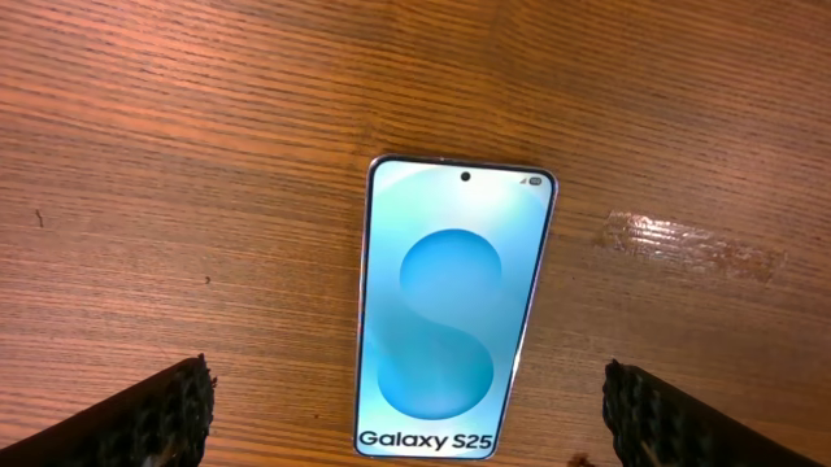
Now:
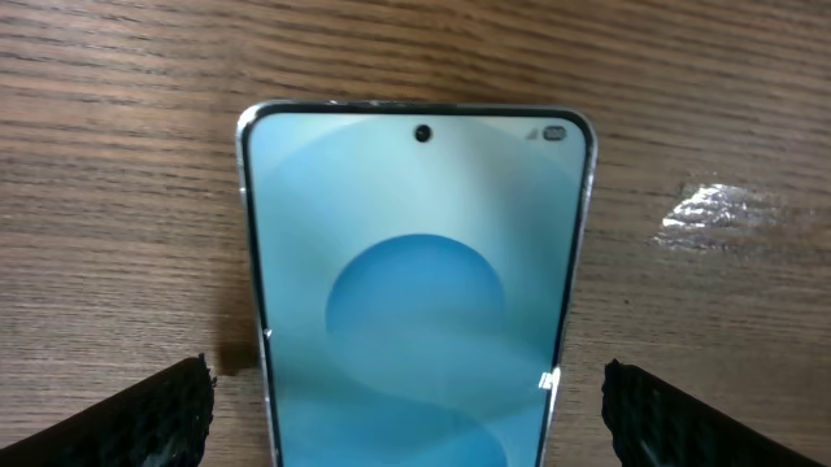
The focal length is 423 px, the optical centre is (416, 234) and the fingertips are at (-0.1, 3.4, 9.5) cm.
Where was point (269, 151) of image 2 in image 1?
[385, 180]
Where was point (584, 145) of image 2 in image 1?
[551, 188]
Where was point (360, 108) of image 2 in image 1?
[434, 161]
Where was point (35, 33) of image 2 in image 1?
[268, 109]
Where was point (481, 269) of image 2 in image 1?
[489, 251]
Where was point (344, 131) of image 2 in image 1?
[424, 173]
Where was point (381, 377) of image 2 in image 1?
[426, 309]
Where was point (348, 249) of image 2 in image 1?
[419, 234]
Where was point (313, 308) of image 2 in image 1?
[395, 265]
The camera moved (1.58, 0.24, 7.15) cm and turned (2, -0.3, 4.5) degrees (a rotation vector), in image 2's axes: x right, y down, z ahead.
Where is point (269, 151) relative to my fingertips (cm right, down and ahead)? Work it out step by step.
Same point in image 1: (385, 180)
Lens distortion: small
Without the rotation = (385, 180) rotated by (-2, 0.3, -4.5) degrees = (384, 197)
Disparity in x = 384 - 269 = 115 px
Pixels from centre = 384 - 416 = -32 px
Depth = (focal length * move right - pixels from centre * move ahead) / disparity = (423 * 1.58 - (-32) * 7.15) / 115 = (668.34 - (-228.8)) / 115 = 897.14 / 115 = 7.8 cm
Right of the camera = (x - centre x) * depth / focal length = (269 - 416) * 7.8 / 423 = -2.7 cm
Down from the camera = (y - centre y) * depth / focal length = (151 - 234) * 7.8 / 423 = -1.5 cm
From the fingertips = (right, down, depth) - fingertips = (-2.7, -1.5, 7.8) - (-0.1, 3.4, 9.5) = (-2.6, -4.9, -1.7) cm
If I closed now, would that point be between the fingertips? no
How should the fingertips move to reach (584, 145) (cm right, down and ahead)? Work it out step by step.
Same point in image 1: (551, 188)
Lens distortion: small
Without the rotation = (551, 188) rotated by (-2, 0.3, -4.5) degrees = (550, 192)
Disparity in y = 192 - 145 = 47 px
Pixels from centre = 192 - 234 = -42 px
Depth = (focal length * move down - pixels from centre * move ahead) / disparity = (423 * 0.24 - (-42) * 7.15) / 47 = (101.52 - (-300.3)) / 47 = 401.82 / 47 = 8.5 cm
Right of the camera = (x - centre x) * depth / focal length = (584 - 416) * 8.5 / 423 = 3.4 cm
Down from the camera = (y - centre y) * depth / focal length = (145 - 234) * 8.5 / 423 = -1.8 cm
From the fingertips = (right, down, depth) - fingertips = (3.4, -1.8, 8.5) - (-0.1, 3.4, 9.5) = (3.5, -5.2, -1.0) cm
If I closed now, would that point be between the fingertips? no
